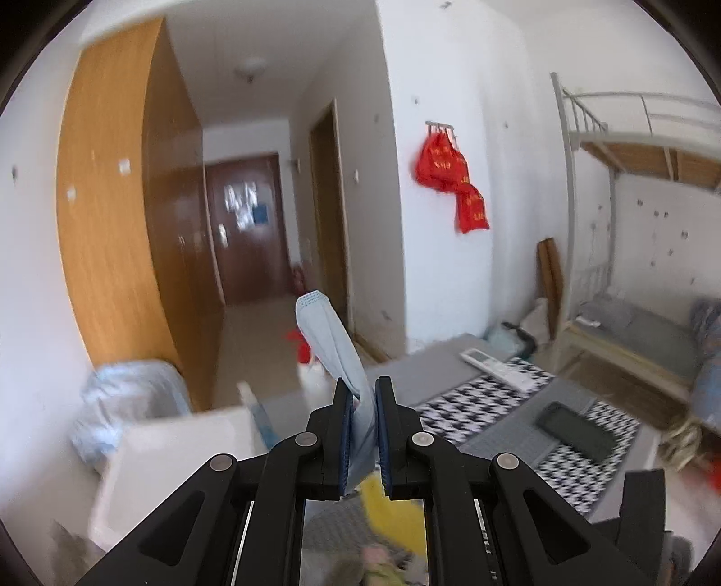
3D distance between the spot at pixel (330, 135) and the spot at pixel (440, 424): 265 centimeters
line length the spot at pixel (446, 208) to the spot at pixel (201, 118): 306 centimeters
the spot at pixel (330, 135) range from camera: 225 centimeters
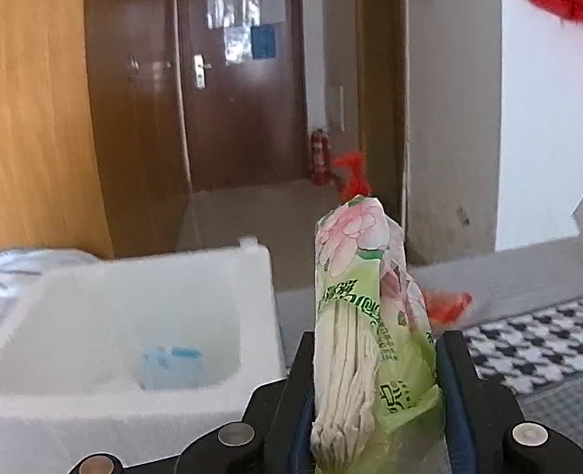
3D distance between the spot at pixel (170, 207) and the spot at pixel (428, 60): 170 centimeters
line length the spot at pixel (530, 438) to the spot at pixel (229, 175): 395 centimeters
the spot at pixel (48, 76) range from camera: 123 centimeters
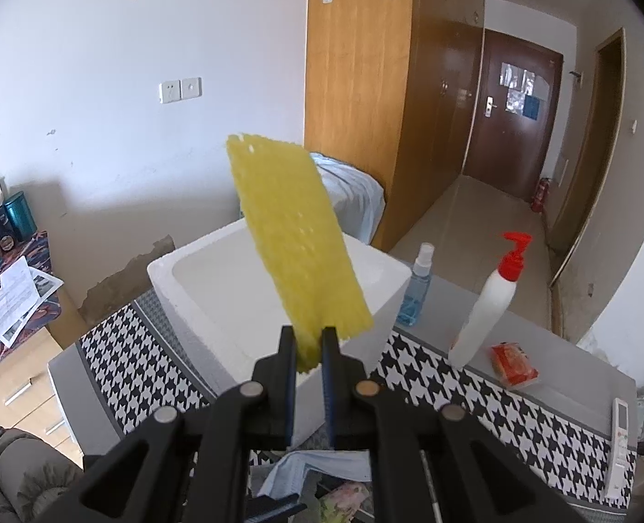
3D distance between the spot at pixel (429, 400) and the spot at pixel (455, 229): 211 centimeters
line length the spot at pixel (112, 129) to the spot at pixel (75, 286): 64 centimeters
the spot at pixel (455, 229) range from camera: 212 centimeters
